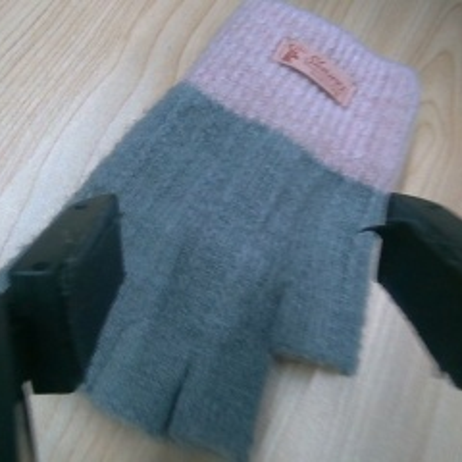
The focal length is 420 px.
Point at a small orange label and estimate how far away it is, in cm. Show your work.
Position in the image: (295, 54)
Endpoints: (280, 44), (353, 93)
Size in pixels = sqrt((353 - 280)**2 + (93 - 44)**2) = 88 px
True size ~ 3.2 cm
Depth = focal length * true size / size in pixels = 420 * 3.2 / 88 = 15.3 cm
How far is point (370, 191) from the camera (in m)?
0.150
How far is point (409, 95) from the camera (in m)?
0.159
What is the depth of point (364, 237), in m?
0.146
